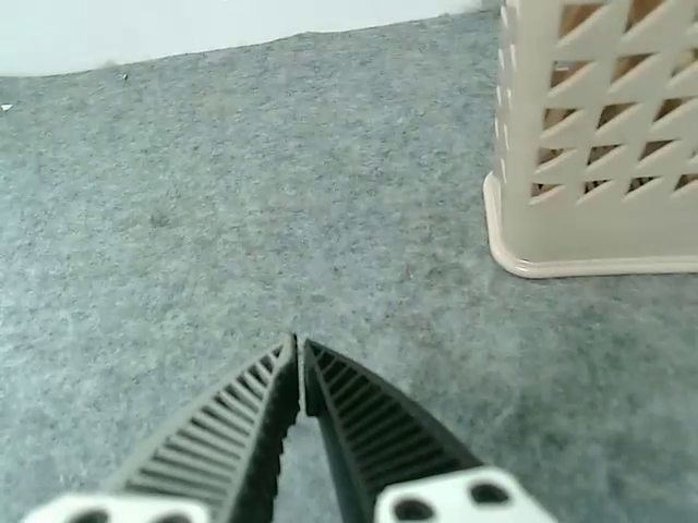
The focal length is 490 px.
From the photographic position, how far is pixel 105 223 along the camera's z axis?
0.28 meters

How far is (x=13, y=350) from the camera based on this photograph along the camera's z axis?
0.24 meters

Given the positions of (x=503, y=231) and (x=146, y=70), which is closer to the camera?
(x=503, y=231)

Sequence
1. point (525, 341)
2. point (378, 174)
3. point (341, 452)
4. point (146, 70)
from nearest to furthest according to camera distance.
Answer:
point (341, 452) → point (525, 341) → point (378, 174) → point (146, 70)

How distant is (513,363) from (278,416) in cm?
11.6

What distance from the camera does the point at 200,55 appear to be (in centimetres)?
38.4

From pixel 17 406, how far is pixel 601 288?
0.842 feet

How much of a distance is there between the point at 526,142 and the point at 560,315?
0.235ft

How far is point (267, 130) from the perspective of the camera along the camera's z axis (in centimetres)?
30.9

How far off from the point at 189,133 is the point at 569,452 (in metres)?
0.28

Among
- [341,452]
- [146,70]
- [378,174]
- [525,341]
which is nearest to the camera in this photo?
[341,452]

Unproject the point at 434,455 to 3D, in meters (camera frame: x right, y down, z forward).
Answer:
(0.015, 0.033, 0.084)

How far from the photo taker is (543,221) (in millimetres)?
199

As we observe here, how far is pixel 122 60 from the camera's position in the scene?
42.9cm

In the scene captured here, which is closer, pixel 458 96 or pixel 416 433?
pixel 416 433

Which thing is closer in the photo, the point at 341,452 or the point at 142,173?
the point at 341,452

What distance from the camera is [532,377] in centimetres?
18.5

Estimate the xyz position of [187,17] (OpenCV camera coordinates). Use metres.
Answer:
(-0.129, -0.197, 0.394)

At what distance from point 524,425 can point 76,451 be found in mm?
175

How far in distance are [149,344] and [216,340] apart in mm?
32

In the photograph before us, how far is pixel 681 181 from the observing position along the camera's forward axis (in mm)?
181

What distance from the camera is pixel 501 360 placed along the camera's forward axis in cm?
19.1

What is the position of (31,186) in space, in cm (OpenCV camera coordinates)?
(-20.6, -5.0, 32.0)
